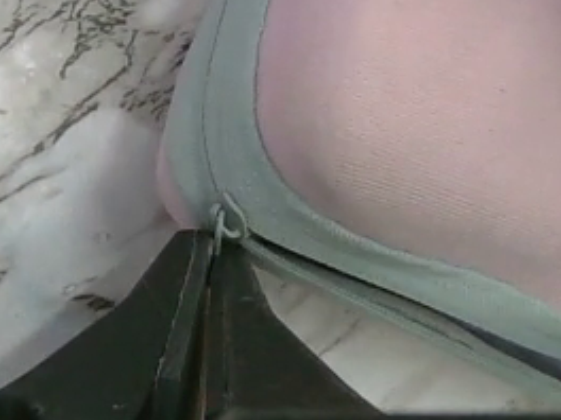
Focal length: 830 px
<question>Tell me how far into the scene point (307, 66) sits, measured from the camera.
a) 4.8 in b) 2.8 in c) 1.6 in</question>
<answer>a</answer>
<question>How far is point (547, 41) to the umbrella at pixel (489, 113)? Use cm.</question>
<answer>1.8 cm</answer>
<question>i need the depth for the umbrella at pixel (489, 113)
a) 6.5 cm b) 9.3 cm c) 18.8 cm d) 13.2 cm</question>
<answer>d</answer>
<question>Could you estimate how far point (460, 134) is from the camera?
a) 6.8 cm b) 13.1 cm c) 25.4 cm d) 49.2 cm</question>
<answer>b</answer>
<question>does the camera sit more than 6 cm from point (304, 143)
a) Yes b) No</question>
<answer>a</answer>
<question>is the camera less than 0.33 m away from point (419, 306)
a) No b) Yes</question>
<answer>b</answer>
